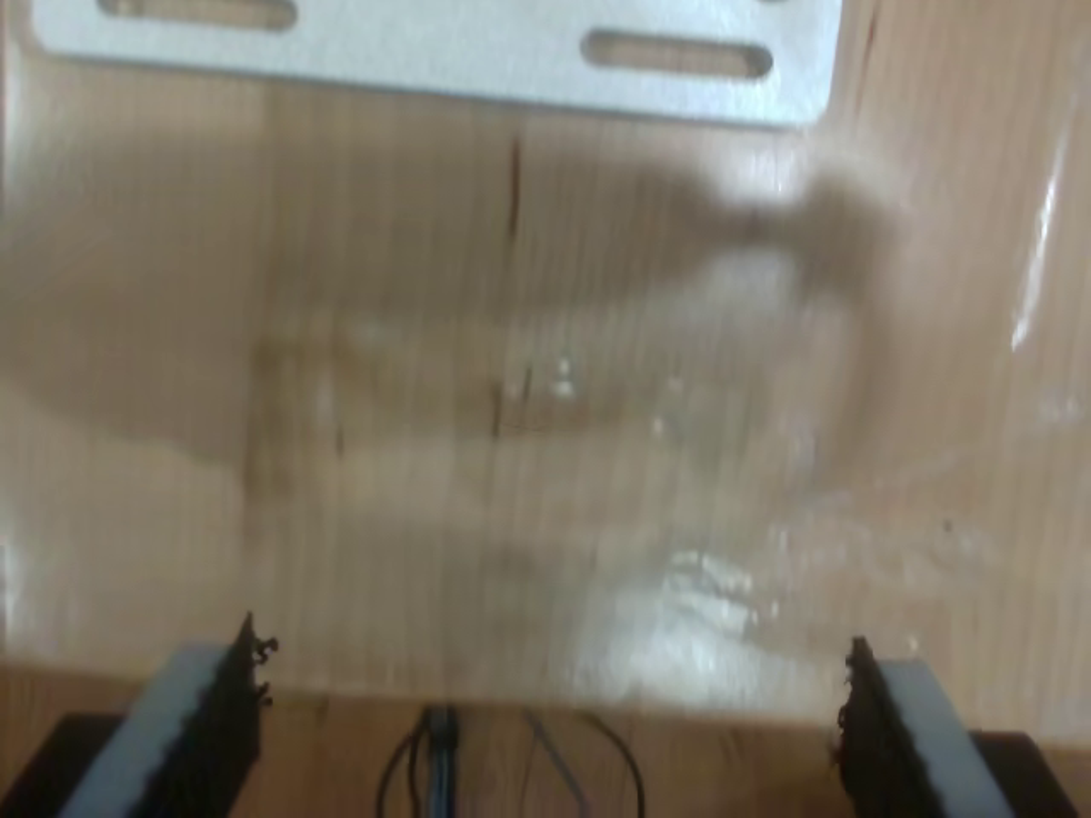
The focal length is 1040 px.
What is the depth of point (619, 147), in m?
0.168
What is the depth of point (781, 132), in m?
0.168
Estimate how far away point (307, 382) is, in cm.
17.5
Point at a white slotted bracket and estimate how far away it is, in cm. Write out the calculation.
Position in the image: (428, 41)
Endpoints: (147, 64), (832, 64)
Size in pixels = 832 - 147 = 685 px
Actual size ≈ 10.3 cm
Depth = focal length × actual size / size in pixels = 1040 × 10.3 / 685 = 15.6 cm
